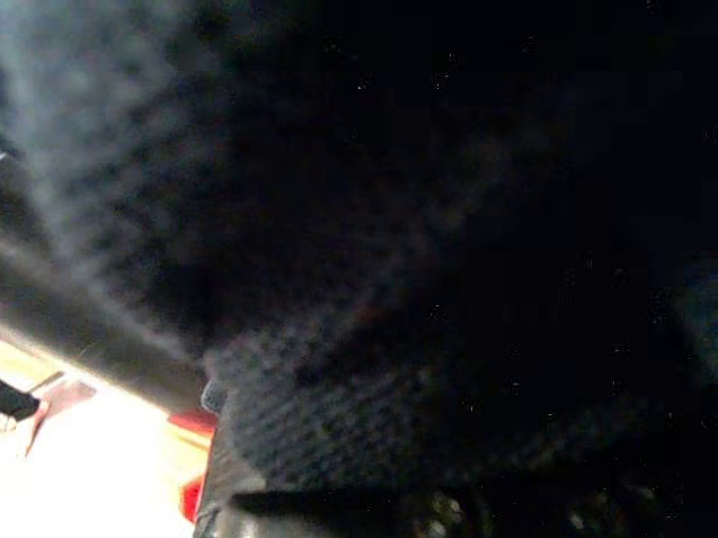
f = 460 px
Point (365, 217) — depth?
Looks like 6.5 centimeters.

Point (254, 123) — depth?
Looks like 5.7 centimeters.

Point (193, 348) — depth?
Looks like 7.1 centimeters.

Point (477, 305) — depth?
Looks like 6.6 centimeters.

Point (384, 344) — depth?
Looks like 6.7 centimeters.

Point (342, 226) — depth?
Looks like 6.6 centimeters.

